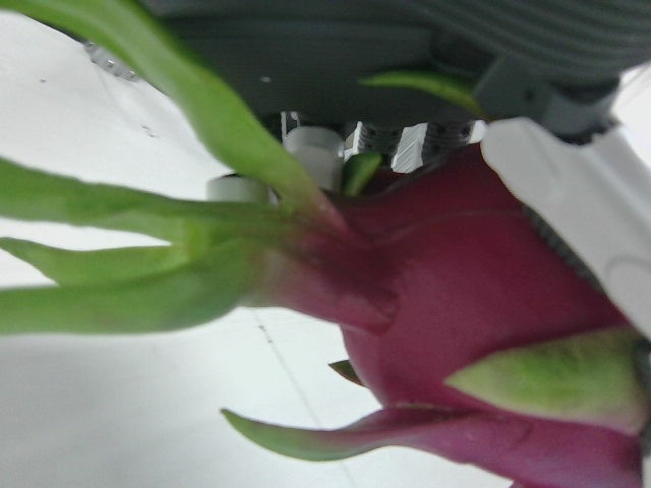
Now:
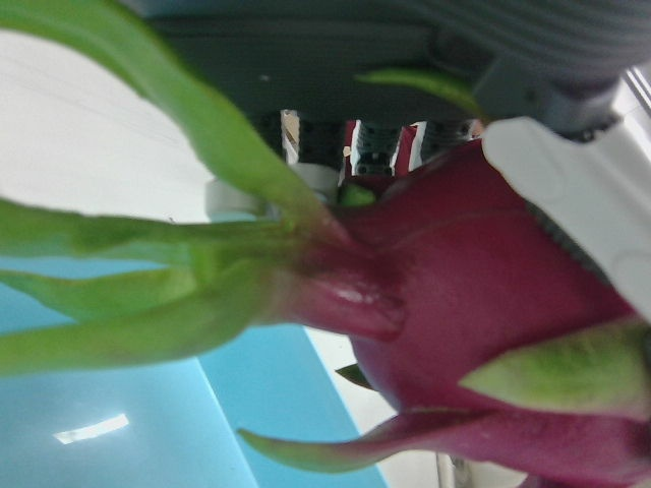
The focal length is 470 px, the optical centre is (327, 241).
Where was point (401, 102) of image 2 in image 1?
on the gripper
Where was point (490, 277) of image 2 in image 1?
moved
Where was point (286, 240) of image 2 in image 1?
moved
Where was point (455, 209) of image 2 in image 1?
moved
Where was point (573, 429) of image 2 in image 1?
moved
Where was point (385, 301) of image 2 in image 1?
moved
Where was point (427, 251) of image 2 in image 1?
moved
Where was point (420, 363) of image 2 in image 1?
moved
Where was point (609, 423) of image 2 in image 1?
moved
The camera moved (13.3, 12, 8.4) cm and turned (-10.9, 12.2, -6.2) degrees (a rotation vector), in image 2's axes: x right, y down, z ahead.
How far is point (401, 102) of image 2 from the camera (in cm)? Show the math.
In image 1: it moves with the camera, so can't triangulate
Estimated depth ≈ 10.4 cm
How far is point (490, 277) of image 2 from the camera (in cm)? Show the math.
In image 1: it moved, so can't triangulate
Estimated depth ≈ 9.2 cm
